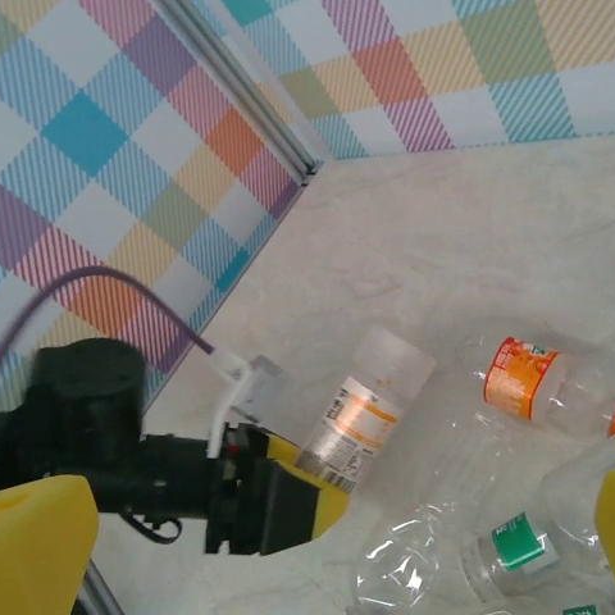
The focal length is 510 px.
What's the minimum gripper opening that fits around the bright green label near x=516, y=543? 26 mm wide.
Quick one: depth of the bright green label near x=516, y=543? The camera is 322 mm from the bright green label near x=516, y=543.
